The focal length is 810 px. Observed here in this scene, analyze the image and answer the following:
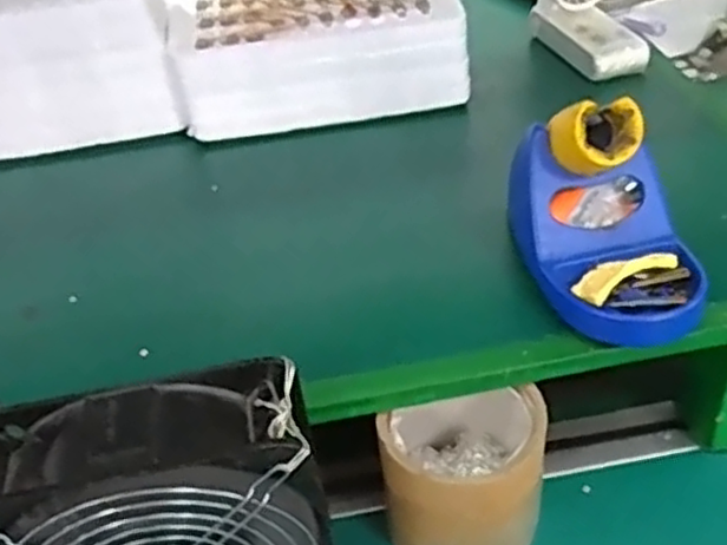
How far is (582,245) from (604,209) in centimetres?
3.3

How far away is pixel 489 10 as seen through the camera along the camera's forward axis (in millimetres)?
798

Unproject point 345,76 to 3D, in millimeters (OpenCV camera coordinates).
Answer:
(-12, -132, 561)

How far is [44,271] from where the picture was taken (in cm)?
54.1

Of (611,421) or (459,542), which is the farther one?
(611,421)

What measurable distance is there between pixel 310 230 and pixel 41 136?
0.200 m

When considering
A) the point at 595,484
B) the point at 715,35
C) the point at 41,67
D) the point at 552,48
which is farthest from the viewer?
the point at 715,35

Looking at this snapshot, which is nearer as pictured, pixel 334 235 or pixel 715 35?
pixel 334 235

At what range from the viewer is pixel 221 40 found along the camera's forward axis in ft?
1.876

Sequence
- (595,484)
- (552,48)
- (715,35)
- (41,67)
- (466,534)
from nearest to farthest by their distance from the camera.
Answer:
1. (466,534)
2. (595,484)
3. (41,67)
4. (552,48)
5. (715,35)

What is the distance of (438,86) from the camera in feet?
1.904

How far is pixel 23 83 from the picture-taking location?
0.554 meters

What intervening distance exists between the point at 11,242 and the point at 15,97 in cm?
9.9

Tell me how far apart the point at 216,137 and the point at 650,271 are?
316mm

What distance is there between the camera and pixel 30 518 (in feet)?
1.053

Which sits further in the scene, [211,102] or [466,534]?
[211,102]

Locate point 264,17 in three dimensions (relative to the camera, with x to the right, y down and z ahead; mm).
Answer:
(-70, -181, 598)

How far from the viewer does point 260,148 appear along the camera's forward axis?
59.2 centimetres

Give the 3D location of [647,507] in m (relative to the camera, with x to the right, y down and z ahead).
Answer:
(0.160, 0.133, 0.445)

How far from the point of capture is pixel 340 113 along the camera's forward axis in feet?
1.921

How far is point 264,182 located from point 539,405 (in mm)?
284

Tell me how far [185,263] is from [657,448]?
0.336 metres

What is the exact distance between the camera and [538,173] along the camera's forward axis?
17.01 inches
